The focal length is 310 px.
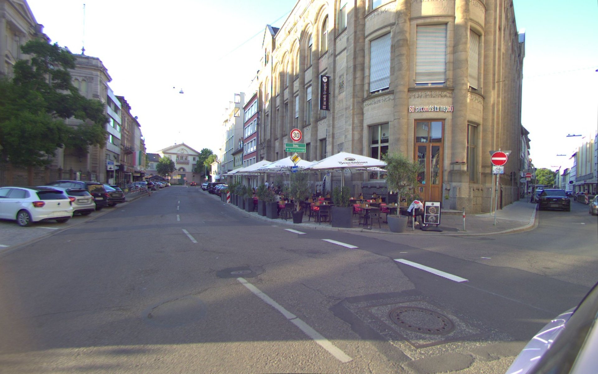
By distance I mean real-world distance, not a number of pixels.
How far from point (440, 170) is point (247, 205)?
11485mm

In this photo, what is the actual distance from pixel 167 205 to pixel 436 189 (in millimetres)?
17687

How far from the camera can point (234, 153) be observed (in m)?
70.8

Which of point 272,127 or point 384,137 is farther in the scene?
point 272,127

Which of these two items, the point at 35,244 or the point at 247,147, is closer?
the point at 35,244

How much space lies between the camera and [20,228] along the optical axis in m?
11.3

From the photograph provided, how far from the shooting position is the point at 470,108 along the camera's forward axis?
18.3m

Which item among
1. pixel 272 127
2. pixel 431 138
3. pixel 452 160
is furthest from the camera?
pixel 272 127

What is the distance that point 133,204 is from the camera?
885 inches

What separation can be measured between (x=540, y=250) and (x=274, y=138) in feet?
114

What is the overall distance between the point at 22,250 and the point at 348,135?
18.0 meters

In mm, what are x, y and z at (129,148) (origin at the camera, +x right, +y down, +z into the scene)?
(-35588, -7207, 66346)

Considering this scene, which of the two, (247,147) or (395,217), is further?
(247,147)

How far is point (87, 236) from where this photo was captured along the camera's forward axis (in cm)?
974

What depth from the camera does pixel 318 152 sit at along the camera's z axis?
27.9 metres

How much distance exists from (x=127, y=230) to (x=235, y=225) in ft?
12.5

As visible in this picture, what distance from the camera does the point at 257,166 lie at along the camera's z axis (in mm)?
18738

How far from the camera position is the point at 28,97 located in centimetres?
2288

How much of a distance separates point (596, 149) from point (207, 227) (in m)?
89.0

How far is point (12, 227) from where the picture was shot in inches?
449

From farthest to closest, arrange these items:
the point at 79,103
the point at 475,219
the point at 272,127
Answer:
the point at 272,127 → the point at 79,103 → the point at 475,219

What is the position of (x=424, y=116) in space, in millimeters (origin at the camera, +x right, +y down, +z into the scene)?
(7615, -3772, 18216)

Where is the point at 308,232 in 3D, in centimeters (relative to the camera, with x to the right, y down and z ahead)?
(45, 159, 1045)
